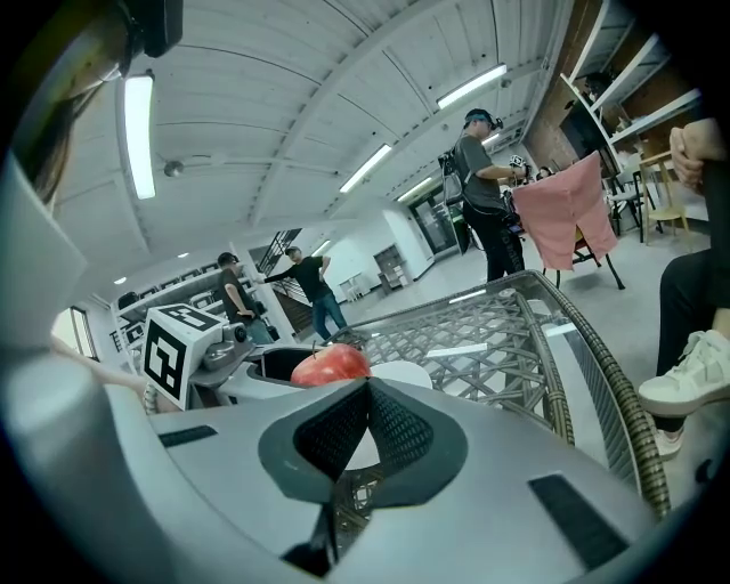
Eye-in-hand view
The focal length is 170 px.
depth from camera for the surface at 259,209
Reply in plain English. The surface at 259,209 appears at a camera distance of 251 centimeters.
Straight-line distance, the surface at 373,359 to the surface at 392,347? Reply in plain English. The real-world distance between the surface at 373,359 and the surface at 392,347 is approximately 5 centimeters.
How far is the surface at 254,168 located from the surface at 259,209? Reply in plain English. The surface at 254,168 and the surface at 259,209 sit about 76 centimeters from each other.
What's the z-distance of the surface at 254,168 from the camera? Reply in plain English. The distance from the camera to the surface at 254,168 comes out to 189 centimeters.
